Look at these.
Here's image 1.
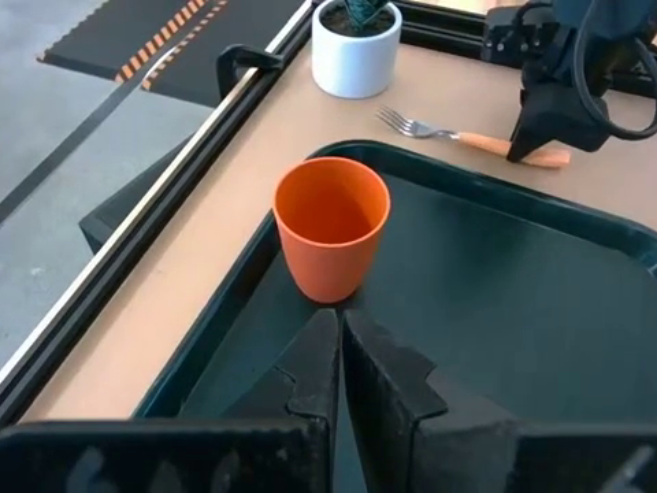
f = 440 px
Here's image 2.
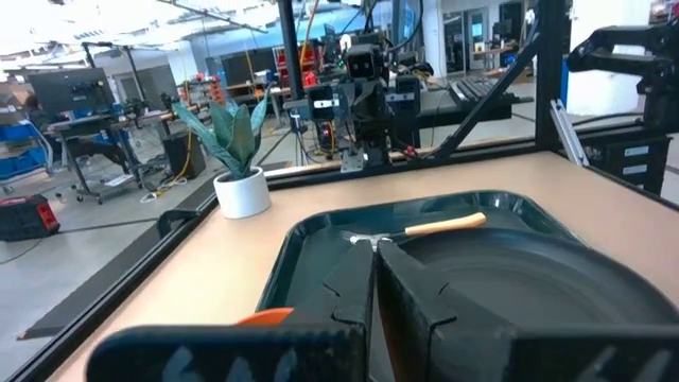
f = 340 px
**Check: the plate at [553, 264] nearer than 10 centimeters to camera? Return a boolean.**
false

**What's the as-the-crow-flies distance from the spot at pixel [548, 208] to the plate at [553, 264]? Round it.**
20 centimeters

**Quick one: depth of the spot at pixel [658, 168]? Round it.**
74 centimeters

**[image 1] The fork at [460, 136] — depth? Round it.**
49 centimeters

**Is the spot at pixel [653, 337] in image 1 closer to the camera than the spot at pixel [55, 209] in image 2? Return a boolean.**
true

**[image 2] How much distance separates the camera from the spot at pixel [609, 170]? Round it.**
74 centimeters

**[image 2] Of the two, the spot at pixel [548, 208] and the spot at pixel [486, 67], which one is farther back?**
the spot at pixel [486, 67]

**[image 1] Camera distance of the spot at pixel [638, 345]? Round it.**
37 centimeters

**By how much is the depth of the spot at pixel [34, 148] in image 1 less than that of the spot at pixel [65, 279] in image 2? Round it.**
42 centimeters

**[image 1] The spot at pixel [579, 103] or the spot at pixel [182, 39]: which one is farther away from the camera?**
the spot at pixel [182, 39]

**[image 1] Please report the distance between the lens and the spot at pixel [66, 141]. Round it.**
181 centimeters

